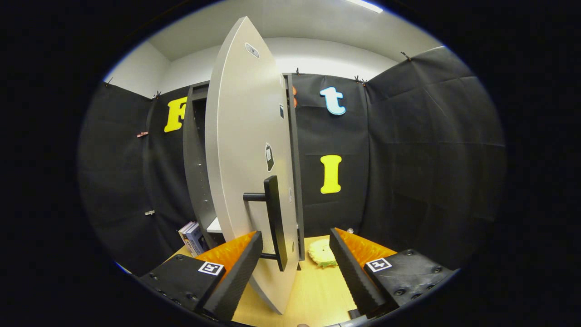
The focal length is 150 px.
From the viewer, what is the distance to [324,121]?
3.265 feet

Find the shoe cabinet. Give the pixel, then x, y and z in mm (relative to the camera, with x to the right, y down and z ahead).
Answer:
(196,172), at (-352, 14, 456)

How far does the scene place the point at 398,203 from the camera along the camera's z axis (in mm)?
773

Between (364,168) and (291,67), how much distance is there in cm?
111.4

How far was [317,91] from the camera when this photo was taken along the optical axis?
38.21 inches

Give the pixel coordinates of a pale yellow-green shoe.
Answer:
(323, 253)

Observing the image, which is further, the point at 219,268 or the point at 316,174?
the point at 316,174

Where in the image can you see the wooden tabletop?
[317, 295]

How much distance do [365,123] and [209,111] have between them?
3.910ft

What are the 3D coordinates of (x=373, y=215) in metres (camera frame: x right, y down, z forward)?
(0.647, 0.426, 1.039)

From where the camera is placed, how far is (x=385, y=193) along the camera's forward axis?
91.3cm

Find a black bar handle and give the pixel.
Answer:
(274,222)

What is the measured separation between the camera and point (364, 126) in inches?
41.02

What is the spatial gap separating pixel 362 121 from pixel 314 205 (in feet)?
2.71

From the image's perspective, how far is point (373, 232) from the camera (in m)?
0.99

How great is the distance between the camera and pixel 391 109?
2.540 ft

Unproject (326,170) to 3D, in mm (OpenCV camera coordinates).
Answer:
(227, 9, 1035)

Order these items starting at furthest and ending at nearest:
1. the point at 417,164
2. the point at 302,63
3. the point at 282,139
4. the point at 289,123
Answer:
the point at 302,63 → the point at 417,164 → the point at 289,123 → the point at 282,139

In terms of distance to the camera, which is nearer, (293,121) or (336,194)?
(293,121)

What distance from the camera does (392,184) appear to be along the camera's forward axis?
0.84m

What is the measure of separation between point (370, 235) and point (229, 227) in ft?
4.24
